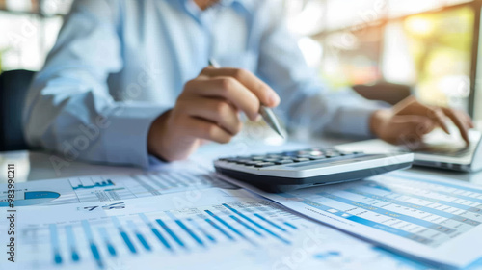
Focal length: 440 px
> Looking at the picture, what's the actual width of the shirt cuff seen at column 130, row 134 (millimeters)?
68
> What would the calculator measure tip to tip (millimeters)?
166
> Estimate the distance from the camera to the calculator keypad. Use millimeters.
409
